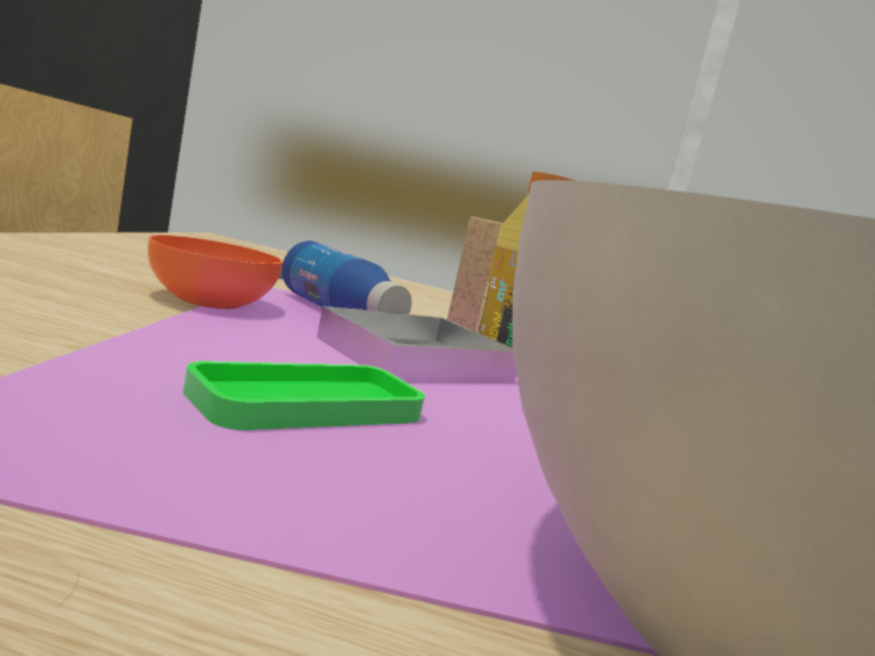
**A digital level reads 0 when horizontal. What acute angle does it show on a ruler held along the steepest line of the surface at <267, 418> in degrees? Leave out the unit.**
90

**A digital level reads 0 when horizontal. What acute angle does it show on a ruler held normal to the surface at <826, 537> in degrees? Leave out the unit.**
19

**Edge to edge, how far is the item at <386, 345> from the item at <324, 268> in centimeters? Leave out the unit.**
0.9

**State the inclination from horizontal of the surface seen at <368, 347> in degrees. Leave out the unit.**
90

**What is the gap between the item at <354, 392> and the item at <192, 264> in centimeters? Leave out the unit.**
13.0

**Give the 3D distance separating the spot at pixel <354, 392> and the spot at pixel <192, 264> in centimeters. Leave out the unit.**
16.3

